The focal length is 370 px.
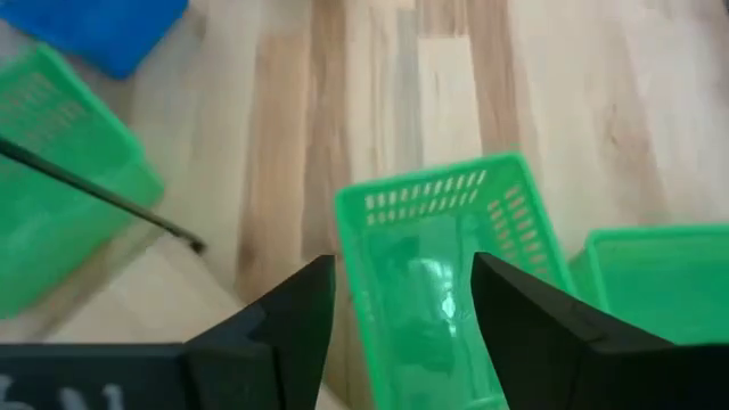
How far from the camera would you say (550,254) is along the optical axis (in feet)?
0.66

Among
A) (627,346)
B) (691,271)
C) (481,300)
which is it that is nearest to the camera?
(627,346)

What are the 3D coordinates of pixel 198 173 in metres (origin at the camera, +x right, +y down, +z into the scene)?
(-0.125, -0.024, 0.271)

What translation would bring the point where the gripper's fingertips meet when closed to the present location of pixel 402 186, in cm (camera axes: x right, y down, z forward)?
(0.9, -3.0, 10.5)

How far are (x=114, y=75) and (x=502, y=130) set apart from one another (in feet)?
1.00

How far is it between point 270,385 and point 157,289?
0.586 ft

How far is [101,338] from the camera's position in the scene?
19.5cm

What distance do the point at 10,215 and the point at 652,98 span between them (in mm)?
483

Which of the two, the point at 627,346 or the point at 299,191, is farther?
the point at 299,191

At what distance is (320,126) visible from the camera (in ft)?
0.93

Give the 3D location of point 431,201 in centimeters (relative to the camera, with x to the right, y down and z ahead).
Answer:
(4.0, -0.4, 23.8)

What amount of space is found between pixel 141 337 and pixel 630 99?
0.37m

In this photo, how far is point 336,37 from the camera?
307 millimetres

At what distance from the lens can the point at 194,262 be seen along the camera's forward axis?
20.8 centimetres

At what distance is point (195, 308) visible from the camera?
0.657 ft

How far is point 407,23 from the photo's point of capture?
0.31m

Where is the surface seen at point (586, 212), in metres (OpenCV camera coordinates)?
(0.154, 0.004, 0.262)

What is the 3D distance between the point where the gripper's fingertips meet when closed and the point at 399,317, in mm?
142

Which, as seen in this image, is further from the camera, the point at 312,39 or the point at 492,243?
the point at 312,39

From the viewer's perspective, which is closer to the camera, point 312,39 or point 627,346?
point 627,346

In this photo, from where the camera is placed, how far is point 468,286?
0.24 m

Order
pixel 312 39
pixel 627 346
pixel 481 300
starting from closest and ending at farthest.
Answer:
pixel 627 346, pixel 481 300, pixel 312 39

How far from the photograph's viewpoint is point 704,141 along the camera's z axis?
0.910 feet

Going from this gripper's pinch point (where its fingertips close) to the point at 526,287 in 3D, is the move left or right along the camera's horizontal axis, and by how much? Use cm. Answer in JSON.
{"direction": "right", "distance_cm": 2.4}

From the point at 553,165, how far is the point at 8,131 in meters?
0.38

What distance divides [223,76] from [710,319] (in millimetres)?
385

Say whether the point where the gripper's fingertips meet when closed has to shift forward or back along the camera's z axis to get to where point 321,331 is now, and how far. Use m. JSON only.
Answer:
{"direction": "back", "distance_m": 0.023}
